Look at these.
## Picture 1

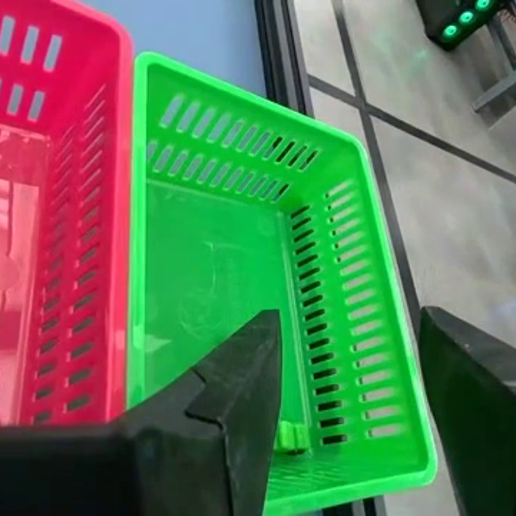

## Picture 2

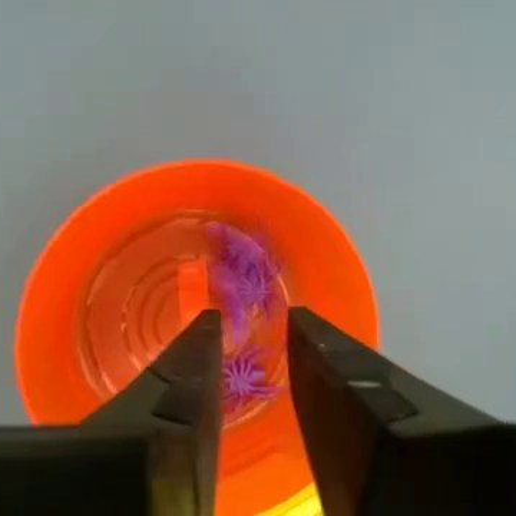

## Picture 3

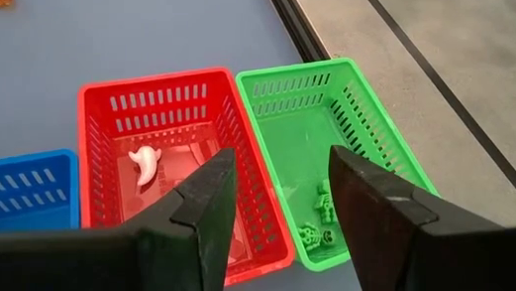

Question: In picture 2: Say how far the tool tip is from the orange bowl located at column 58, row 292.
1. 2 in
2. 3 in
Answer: 2

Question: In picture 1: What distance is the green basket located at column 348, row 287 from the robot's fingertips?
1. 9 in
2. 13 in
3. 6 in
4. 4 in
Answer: 4

